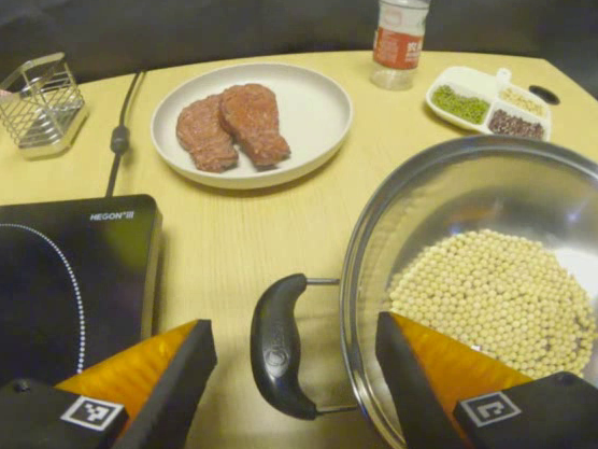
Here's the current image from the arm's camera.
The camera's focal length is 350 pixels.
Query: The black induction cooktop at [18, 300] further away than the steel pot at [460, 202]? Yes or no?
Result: No.
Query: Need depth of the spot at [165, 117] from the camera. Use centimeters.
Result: 30.5cm.
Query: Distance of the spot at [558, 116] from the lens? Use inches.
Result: Roughly 13.8in.
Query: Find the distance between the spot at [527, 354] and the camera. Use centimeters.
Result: It's roughly 18.2cm from the lens.
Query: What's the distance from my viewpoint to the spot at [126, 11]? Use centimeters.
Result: Approximately 32.5cm.
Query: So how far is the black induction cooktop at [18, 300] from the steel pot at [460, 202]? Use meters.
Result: That's roughly 0.306m.
